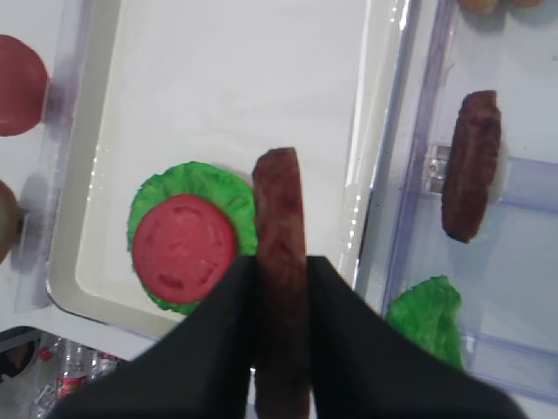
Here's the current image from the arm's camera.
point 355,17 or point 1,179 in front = point 355,17
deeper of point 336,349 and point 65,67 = point 65,67
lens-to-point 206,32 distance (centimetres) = 35
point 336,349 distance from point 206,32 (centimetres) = 33
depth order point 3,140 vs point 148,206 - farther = point 3,140
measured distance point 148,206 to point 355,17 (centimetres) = 22
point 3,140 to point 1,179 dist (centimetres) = 4
